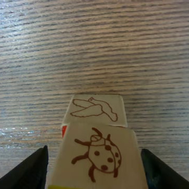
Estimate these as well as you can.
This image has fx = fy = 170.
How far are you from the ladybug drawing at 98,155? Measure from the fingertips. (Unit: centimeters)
3.7
